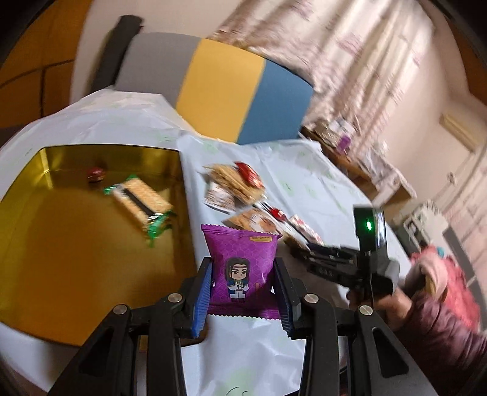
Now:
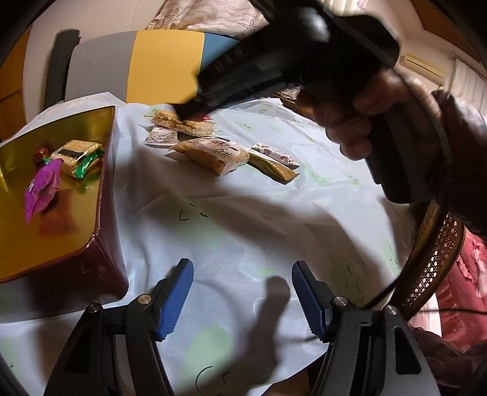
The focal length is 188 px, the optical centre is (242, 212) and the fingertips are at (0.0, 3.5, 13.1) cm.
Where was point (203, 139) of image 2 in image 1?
[255, 213]
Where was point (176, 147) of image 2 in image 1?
[234, 220]
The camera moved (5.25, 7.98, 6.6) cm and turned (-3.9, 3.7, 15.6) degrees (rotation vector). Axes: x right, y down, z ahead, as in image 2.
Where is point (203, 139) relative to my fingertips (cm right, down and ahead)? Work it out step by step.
Match in image 1: (255, 213)
Lens distortion: too large to triangulate
Estimated depth ≈ 24.1 cm
Right of the camera ≈ -5.3 cm
Down from the camera ≈ -10.0 cm
From the fingertips = (right, down, depth) − fingertips = (-5.3, -10.0, 24.1) − (0.0, 3.5, 13.1) = (-5.3, -13.5, 11.0) cm
Is that point where the fingertips would close? no
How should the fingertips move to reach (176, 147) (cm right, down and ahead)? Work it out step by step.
Match in image 1: (234, 220)
Lens distortion: too large to triangulate
Estimated depth ≈ 21.5 cm
Right of the camera ≈ -8.2 cm
Down from the camera ≈ -8.1 cm
From the fingertips = (right, down, depth) − fingertips = (-8.2, -8.1, 21.5) − (0.0, 3.5, 13.1) = (-8.2, -11.6, 8.4) cm
Is that point where the fingertips would close? no
